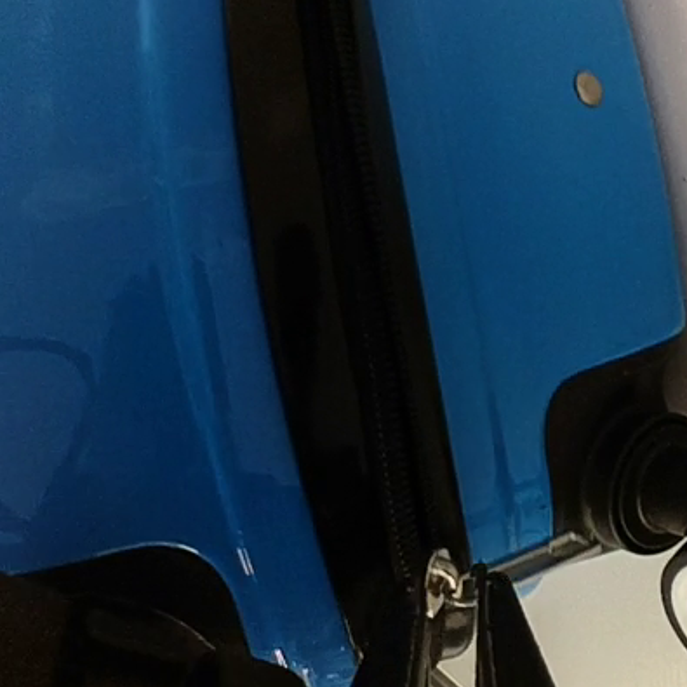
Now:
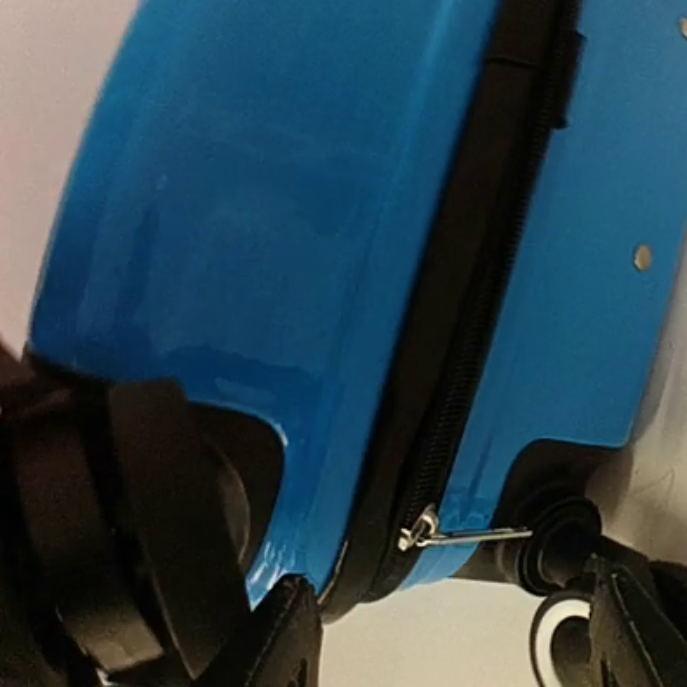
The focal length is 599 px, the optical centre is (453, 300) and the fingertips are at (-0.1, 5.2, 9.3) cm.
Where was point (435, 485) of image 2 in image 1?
[424, 523]
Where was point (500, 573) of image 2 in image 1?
[600, 543]
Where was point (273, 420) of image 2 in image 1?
[178, 542]
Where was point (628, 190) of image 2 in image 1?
[523, 13]
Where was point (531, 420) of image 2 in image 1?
[541, 363]
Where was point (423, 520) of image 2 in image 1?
[434, 576]
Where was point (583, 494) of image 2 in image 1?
[665, 409]
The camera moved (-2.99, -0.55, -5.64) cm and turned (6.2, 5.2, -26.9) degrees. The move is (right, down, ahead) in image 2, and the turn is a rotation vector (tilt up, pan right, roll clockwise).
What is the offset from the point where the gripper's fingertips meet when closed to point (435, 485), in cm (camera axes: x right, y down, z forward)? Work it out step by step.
In image 1: (424, 523)
Lens distortion: small
Corrected for the turn = (424, 523) rotated by (-6.2, -5.2, 26.9) degrees = (249, 549)
Disparity in x = 249 - 435 = -186 px
Pixels from centre = 249 - 453 = -204 px
Depth = (focal length * move right - pixels from centre * move ahead) / disparity = (599 * (-2.99) - (-204) * (-5.64)) / (-186) = (-1791.01 - 1150.56) / (-186) = -2941.57 / (-186) = 15.8 cm
Right of the camera = (x - centre x) * depth / focal length = (435 - 453) * 15.8 / 599 = -0.5 cm
Down from the camera = (y - centre y) * depth / focal length = (485 - 300) * 15.8 / 599 = 4.9 cm
Offset = (right, down, depth) - fingertips = (-0.5, 4.9, 15.8) - (-0.1, 5.2, 9.3) = (-0.4, -0.3, 6.5) cm
Between the fingers? no
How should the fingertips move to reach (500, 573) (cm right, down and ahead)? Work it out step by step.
In image 1: (600, 543)
Lens distortion: large, but it mostly cancels out here
Corrected for the turn = (600, 543) rotated by (-6.2, -5.2, 26.9) degrees = (406, 648)
Disparity in x = 406 - 500 = -94 px
Pixels from centre = 406 - 453 = -47 px
Depth = (focal length * move right - pixels from centre * move ahead) / disparity = (599 * (-2.99) - (-47) * (-5.64)) / (-94) = (-1791.01 - 265.08) / (-94) = -2056.09 / (-94) = 21.9 cm
Right of the camera ≈ 1.8 cm
Down from the camera ≈ 10.7 cm
Offset = (right, down, depth) - fingertips = (1.8, 10.7, 21.9) - (-0.1, 5.2, 9.3) = (1.9, 5.5, 12.6) cm
Between the fingers? no
